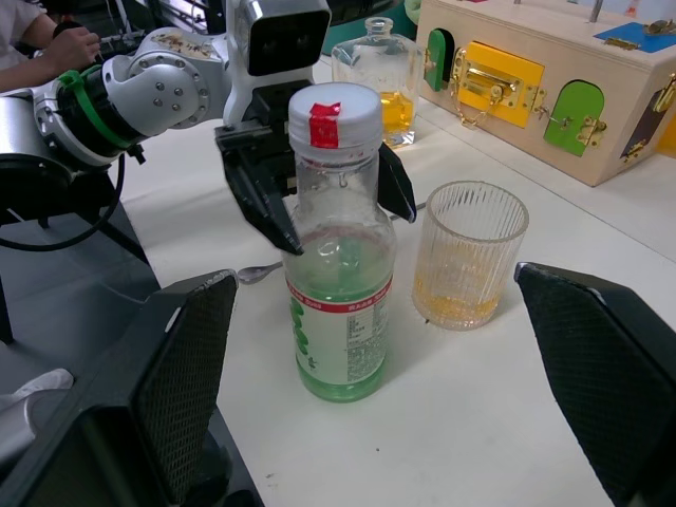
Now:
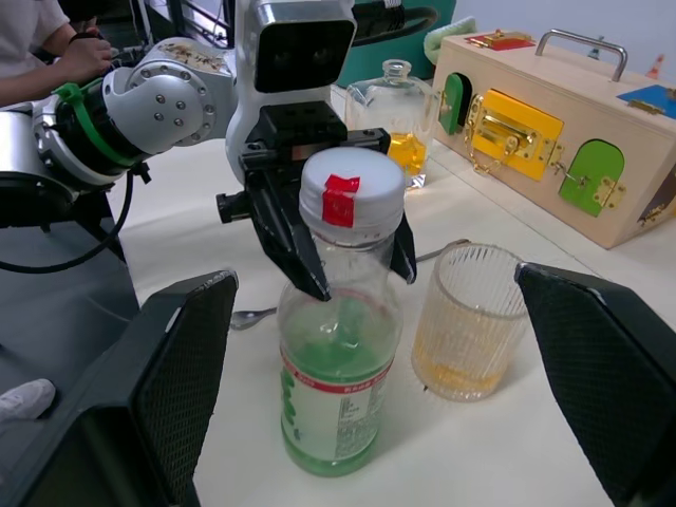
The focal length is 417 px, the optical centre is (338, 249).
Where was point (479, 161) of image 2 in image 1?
[465, 114]
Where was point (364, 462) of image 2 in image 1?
[375, 386]
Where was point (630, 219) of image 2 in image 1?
[612, 155]
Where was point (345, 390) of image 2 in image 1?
[350, 308]
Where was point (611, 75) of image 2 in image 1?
[588, 16]
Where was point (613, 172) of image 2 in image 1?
[594, 111]
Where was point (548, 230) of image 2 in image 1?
[536, 174]
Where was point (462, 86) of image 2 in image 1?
[444, 41]
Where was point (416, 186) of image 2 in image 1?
[406, 143]
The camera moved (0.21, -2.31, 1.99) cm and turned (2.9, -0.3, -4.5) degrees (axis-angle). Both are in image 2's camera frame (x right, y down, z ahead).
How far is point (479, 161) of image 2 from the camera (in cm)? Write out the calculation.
In image 1: (465, 114)
Lens distortion: small
Corrected for the turn = (465, 114) rotated by (-2.9, 0.3, 4.5) degrees = (475, 147)
Shift in y = 147 − 161 = -14 px
Pixels from centre = 147 − 249 = -102 px
Depth = (focal length × move down − pixels from centre × move ahead) ÷ shift = (417 × (-2.31) − (-102) × 1.99) ÷ (-14) = (-963.27 − (-202.98)) ÷ (-14) = -760.29 ÷ (-14) = 54.3 cm
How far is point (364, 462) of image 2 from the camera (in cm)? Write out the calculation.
In image 1: (375, 386)
Lens distortion: small
Corrected for the turn = (375, 386) rotated by (-2.9, 0.3, 4.5) degrees = (366, 412)
Shift in y = 412 − 462 = -50 px
Pixels from centre = 412 − 249 = 163 px
Depth = (focal length × move down − pixels from centre × move ahead) ÷ shift = (417 × (-2.31) − 163 × 1.99) ÷ (-50) = (-963.27 − 324.37) ÷ (-50) = -1287.64 ÷ (-50) = 25.8 cm
